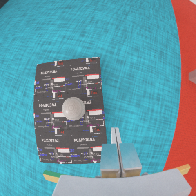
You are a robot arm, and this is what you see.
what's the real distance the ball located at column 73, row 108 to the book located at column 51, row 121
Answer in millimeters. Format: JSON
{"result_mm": 75}
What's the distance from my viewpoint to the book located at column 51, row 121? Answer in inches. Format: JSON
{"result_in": 8.3}
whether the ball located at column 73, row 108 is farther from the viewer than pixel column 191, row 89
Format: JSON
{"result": false}
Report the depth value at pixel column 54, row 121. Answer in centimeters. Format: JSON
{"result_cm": 21.1}
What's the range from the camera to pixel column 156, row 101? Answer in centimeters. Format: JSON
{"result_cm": 23.7}
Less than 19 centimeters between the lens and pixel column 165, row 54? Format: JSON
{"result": false}
